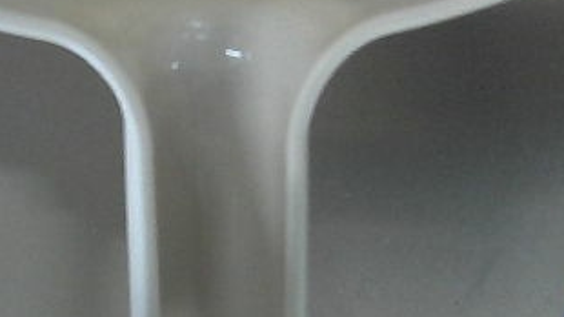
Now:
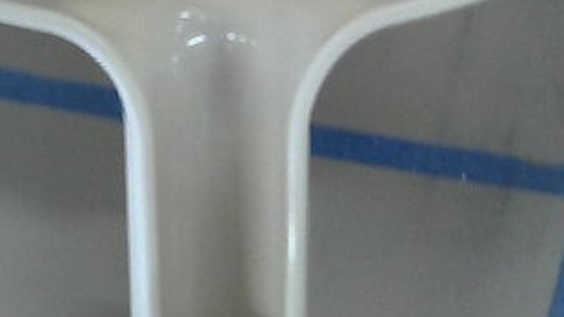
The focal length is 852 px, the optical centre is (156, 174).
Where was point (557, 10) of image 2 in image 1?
[460, 241]
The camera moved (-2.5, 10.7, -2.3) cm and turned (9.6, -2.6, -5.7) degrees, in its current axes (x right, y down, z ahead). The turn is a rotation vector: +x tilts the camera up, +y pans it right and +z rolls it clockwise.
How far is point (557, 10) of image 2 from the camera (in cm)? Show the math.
In image 1: (460, 241)
Lens distortion: small
Without the rotation = (460, 241) rotated by (-9.6, 2.6, 5.7) degrees = (499, 424)
Parallax in y = 424 − 10 = 414 px
Pixels from centre = 424 − 174 = 250 px
Depth = (focal length × move down − pixels from centre × move ahead) / parallax = (852 × 10.7 − 250 × (-2.3)) / 414 = (9116.4 − (-575)) / 414 = 9691.4 / 414 = 23.4 cm
